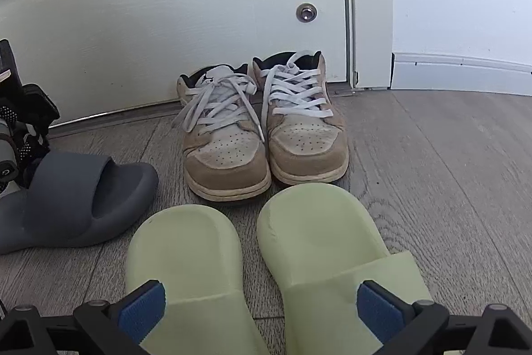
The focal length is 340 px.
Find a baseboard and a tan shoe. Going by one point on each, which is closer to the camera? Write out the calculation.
Baseboard: pixel (415, 72), depth ≈ 50.6 cm
Tan shoe: pixel (222, 143), depth ≈ 35.2 cm
Compare the depths: 35.2 < 50.6
Closer: tan shoe
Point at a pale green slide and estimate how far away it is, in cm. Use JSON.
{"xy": [185, 247], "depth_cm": 27.2}
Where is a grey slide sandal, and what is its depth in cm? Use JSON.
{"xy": [80, 200], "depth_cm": 30.7}
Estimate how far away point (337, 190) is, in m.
0.30
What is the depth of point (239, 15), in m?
0.46
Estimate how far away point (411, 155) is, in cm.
38.5
